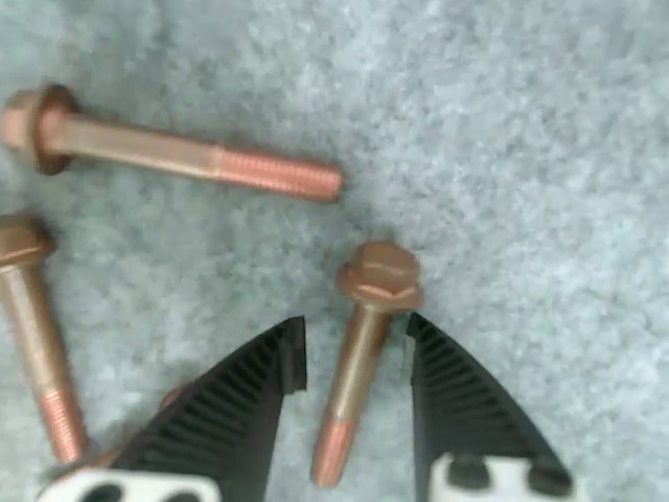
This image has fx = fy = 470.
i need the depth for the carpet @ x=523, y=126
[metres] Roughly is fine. approx. 0.11 metres
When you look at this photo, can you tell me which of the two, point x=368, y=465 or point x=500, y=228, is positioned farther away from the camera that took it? point x=368, y=465
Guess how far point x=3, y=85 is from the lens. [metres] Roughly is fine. approx. 0.11 metres
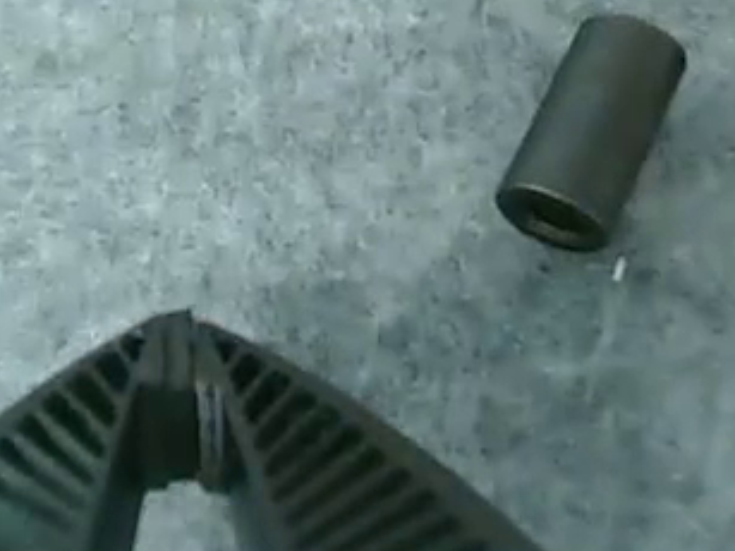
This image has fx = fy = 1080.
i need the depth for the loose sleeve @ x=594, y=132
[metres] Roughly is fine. approx. 0.16 metres
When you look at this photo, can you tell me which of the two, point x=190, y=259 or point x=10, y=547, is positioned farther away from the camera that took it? point x=190, y=259
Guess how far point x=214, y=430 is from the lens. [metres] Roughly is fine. approx. 0.11 metres
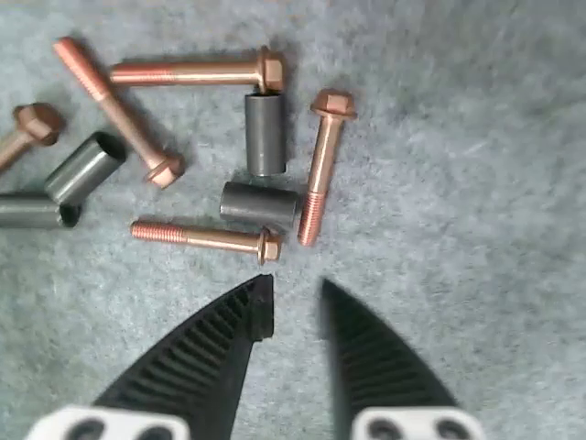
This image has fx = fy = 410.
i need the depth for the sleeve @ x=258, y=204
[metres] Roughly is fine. approx. 0.19 metres
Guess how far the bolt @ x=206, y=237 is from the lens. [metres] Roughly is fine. approx. 0.20 metres
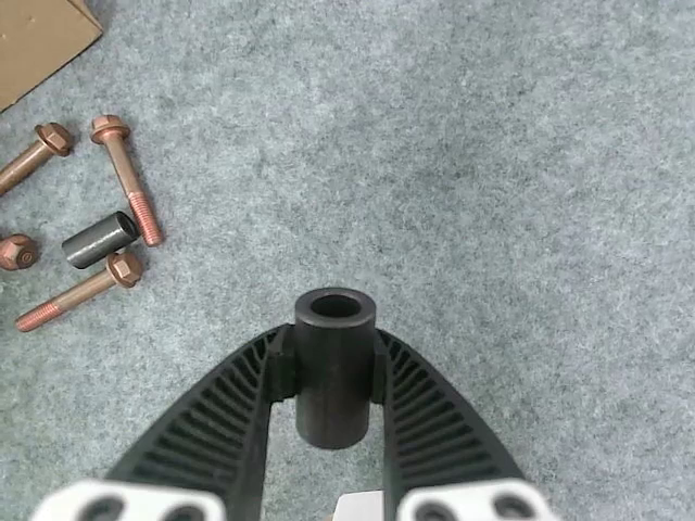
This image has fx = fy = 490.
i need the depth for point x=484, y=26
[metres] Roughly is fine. approx. 0.27 metres
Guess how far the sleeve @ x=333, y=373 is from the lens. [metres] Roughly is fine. approx. 0.12 metres
